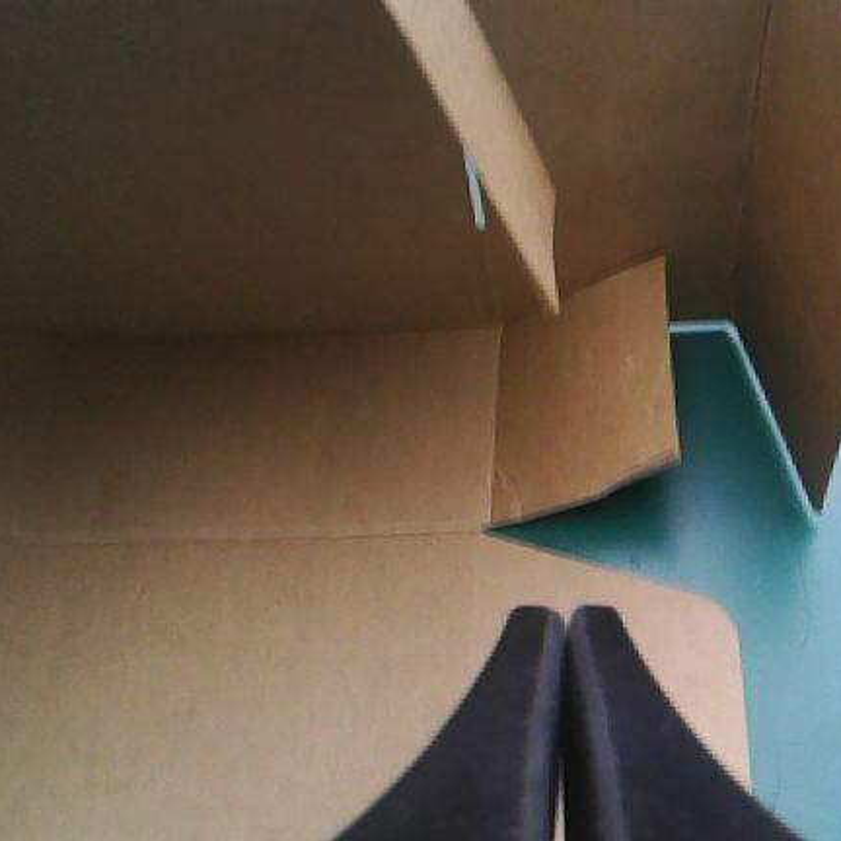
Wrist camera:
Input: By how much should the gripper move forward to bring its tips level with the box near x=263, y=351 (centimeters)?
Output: 31.3 cm
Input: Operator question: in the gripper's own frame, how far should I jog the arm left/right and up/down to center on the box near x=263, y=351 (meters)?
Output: left by 0.132 m, then down by 0.050 m
